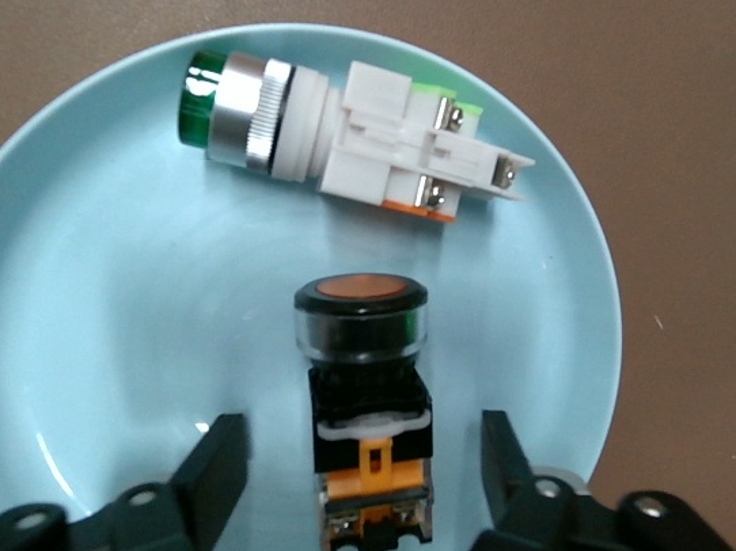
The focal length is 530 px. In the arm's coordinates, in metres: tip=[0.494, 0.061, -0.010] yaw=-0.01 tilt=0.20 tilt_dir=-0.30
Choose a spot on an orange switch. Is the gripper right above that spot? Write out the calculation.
Orange switch: at (363, 410)
Where the gripper would land: (365, 433)
Error right in the picture ≈ -0.004 m
Error up in the picture ≈ 0.025 m
Picture right, in the arm's axes = (cos(yaw), sin(yaw)) = (cos(-0.01), sin(-0.01)) = (1.000, -0.010)
Picture up, in the arm's axes = (-sin(yaw), cos(yaw)) = (0.010, 1.000)
Move = error right · picture right + error up · picture up = -0.004 · (1.000, -0.010) + 0.025 · (0.010, 1.000) = (-0.004, 0.025) m
Target = tip + move = (0.494, 0.061) + (-0.004, 0.025) = (0.490, 0.086) m
Length of the move = √((-0.004)² + 0.025²) = 0.025 m
Lined up (within 0.02 m)? 0.025 ≥ 0.02, so no
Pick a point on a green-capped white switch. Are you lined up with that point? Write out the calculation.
Green-capped white switch: at (346, 136)
Where the gripper would land: (365, 433)
Error right in the picture ≈ -0.006 m
Error up in the picture ≈ 0.090 m
Picture right, in the arm's axes = (cos(yaw), sin(yaw)) = (cos(-0.01), sin(-0.01)) = (1.000, -0.010)
Picture up, in the arm's axes = (-sin(yaw), cos(yaw)) = (0.010, 1.000)
Move = error right · picture right + error up · picture up = -0.006 · (1.000, -0.010) + 0.090 · (0.010, 1.000) = (-0.005, 0.090) m
Target = tip + move = (0.494, 0.061) + (-0.005, 0.090) = (0.489, 0.151) m
Length of the move = √((-0.005)² + 0.090²) = 0.090 m
Lined up (within 0.02 m)? 0.090 ≥ 0.02, so no
